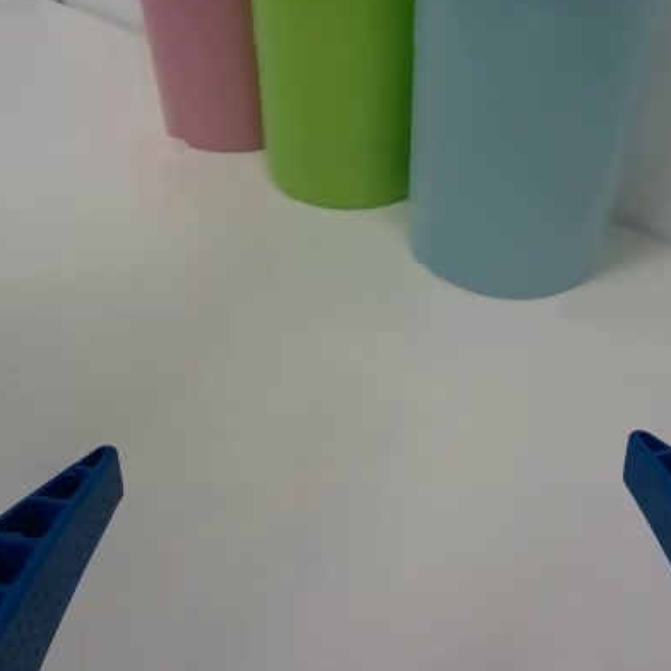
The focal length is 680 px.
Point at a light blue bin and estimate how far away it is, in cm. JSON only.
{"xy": [529, 79], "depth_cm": 38.2}
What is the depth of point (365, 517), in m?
0.34
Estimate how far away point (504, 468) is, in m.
0.37
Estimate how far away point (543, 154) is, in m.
0.41
